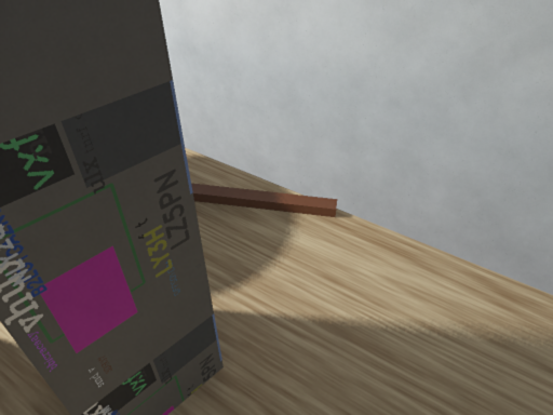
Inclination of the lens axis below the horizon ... 41°
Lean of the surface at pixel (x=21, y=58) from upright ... 0°
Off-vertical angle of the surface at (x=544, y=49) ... 0°
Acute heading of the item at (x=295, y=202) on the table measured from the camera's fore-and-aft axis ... 80°
